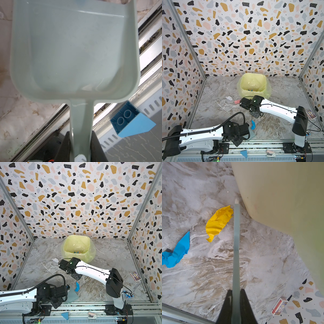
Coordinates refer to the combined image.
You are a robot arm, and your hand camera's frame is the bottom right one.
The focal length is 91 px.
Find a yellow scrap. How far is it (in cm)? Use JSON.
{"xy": [218, 223], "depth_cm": 19.5}
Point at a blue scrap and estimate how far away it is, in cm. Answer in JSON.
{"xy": [174, 253], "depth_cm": 18.1}
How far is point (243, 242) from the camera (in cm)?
24.9
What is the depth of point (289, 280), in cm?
43.6
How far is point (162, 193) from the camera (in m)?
0.15
